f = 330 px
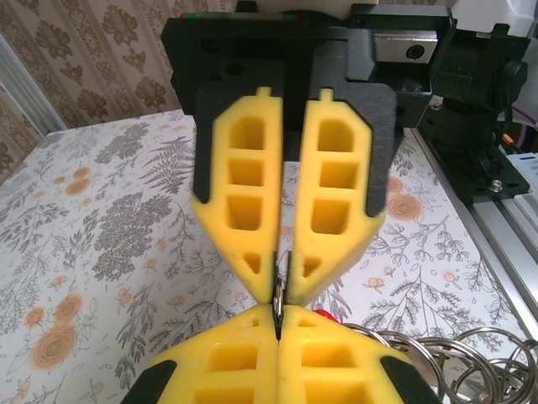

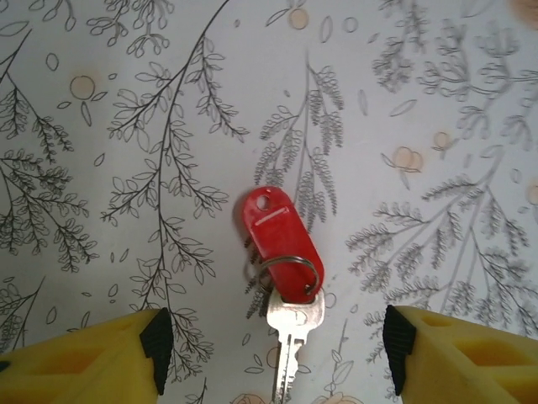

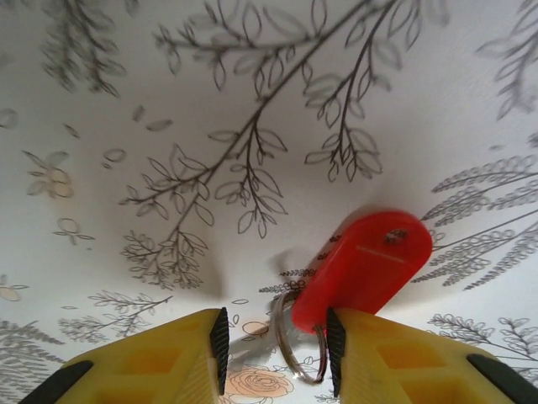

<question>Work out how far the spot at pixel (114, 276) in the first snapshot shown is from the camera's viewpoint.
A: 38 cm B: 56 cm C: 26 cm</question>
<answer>A</answer>
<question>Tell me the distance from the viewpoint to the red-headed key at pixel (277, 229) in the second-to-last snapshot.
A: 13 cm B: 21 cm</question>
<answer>A</answer>
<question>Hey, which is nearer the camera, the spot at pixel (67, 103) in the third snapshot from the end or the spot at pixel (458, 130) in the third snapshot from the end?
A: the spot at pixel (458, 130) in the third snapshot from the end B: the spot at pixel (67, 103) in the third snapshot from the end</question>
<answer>A</answer>
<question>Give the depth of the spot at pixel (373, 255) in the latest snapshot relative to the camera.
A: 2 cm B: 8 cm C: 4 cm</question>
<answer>B</answer>
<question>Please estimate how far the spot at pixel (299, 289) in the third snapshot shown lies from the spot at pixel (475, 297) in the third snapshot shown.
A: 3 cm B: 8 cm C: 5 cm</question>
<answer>C</answer>
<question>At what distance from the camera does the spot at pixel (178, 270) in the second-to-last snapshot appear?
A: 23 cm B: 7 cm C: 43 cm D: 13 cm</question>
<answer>D</answer>
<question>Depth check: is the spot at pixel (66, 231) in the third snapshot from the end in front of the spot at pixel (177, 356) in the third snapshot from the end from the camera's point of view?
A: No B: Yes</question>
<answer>A</answer>
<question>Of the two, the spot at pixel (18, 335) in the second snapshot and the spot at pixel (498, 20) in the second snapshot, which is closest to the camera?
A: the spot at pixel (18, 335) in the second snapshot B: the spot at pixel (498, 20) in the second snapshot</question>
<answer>A</answer>
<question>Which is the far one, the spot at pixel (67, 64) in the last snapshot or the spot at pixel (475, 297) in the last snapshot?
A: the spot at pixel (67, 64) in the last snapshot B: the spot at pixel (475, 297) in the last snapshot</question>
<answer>B</answer>
